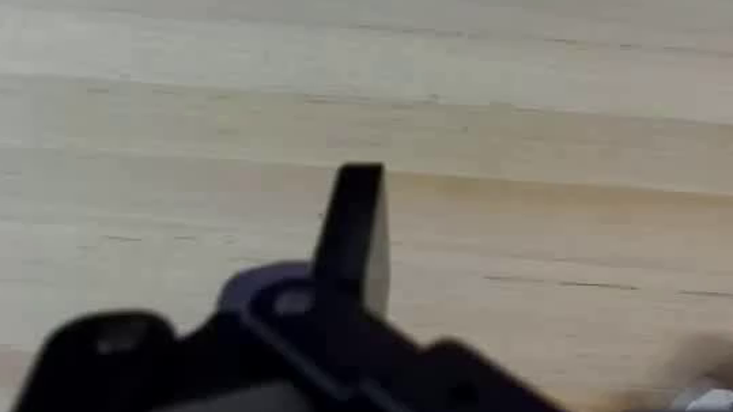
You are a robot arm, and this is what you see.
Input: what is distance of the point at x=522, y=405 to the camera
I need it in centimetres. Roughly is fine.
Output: 9
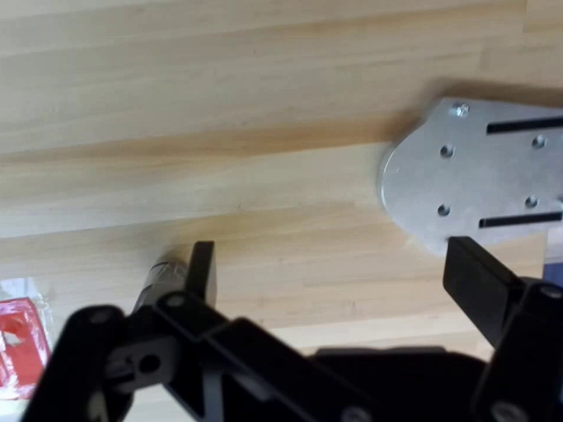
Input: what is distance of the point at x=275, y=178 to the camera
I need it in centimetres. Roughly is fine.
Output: 48
